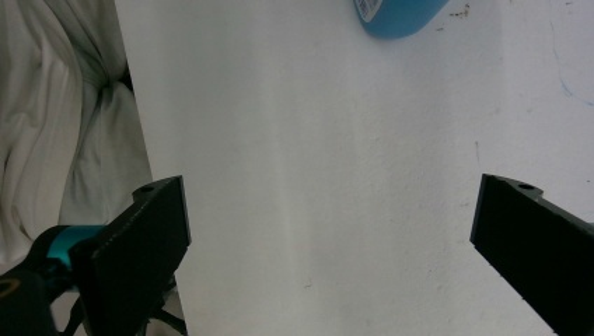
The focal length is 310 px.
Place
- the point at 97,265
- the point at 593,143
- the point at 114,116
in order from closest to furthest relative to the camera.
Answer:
the point at 97,265
the point at 593,143
the point at 114,116

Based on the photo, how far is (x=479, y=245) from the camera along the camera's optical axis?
94mm

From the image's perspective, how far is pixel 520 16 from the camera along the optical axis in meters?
0.21

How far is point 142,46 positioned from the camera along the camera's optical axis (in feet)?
0.73

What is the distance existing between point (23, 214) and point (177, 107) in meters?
0.25

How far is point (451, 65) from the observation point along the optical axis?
0.21 meters

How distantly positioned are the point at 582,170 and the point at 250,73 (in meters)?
0.25

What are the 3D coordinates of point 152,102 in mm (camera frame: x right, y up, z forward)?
(-107, 48, 225)

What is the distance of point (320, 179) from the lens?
22.3 centimetres

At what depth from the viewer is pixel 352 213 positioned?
0.734ft

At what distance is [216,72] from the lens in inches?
8.70

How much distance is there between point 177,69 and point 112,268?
19.2 cm

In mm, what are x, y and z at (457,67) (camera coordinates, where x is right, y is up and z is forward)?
(113, 70, 214)

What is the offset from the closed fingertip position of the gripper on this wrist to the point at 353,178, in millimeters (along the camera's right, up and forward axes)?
(33, -1, 109)

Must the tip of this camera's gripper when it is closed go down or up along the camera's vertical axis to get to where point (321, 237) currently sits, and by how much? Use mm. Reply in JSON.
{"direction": "down", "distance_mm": 45}

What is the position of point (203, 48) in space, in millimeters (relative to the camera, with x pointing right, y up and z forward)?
(-67, 87, 220)

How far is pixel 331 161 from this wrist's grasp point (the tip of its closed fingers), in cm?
11.1

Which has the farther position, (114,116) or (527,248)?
(114,116)

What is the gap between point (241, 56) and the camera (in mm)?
219

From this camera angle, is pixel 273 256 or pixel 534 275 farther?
pixel 273 256

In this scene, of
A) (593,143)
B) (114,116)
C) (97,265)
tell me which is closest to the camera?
(97,265)

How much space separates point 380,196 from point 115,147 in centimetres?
29.6

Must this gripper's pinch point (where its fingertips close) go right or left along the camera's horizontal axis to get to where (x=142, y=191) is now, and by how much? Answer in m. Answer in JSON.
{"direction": "left", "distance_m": 0.052}

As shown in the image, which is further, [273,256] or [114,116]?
[114,116]

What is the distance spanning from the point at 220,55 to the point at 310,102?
74mm

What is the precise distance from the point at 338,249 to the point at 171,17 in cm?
20.9

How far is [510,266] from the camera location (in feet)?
0.27
